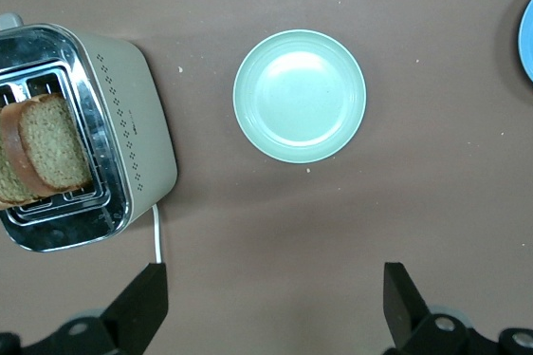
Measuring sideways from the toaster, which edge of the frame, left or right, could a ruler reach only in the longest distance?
Right
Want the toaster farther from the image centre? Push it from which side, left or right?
Right
